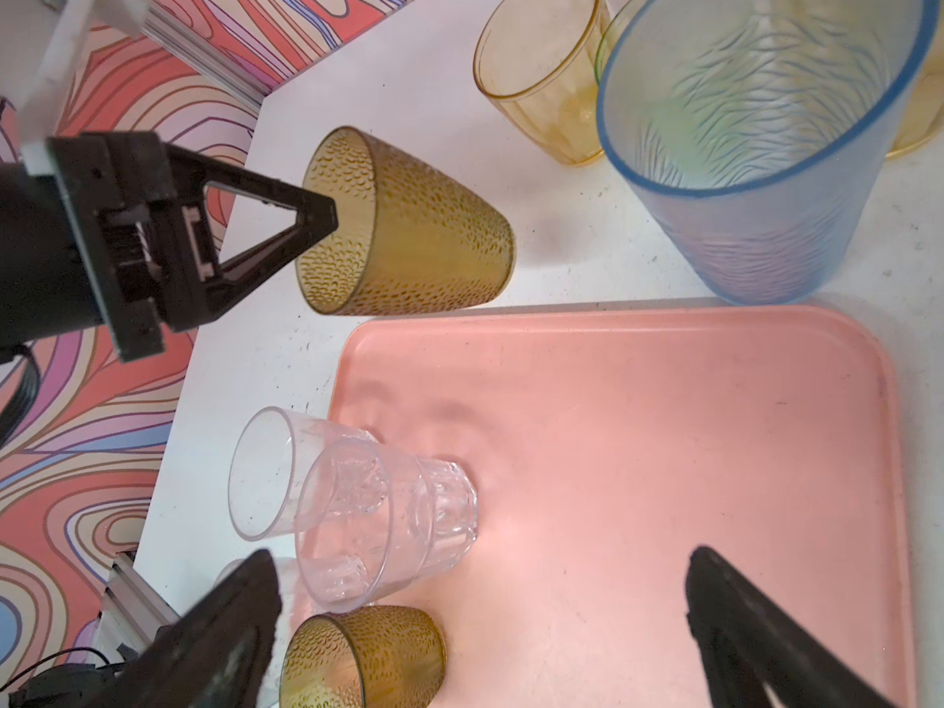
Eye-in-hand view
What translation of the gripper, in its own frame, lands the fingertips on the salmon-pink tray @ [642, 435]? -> 9.3 centimetres to the right, 7.5 centimetres down and 13.4 centimetres forward.
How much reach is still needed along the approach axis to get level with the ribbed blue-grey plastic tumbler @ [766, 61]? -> Around 12.6 centimetres.
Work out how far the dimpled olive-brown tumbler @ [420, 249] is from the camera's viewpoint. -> Around 20.6 centimetres.
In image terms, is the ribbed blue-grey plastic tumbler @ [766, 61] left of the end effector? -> No.
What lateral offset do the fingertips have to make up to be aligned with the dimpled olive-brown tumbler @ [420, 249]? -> 3.0 centimetres to the left.
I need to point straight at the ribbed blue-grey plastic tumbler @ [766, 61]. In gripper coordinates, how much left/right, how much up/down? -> 10.8 centimetres to the right and 9.9 centimetres up.
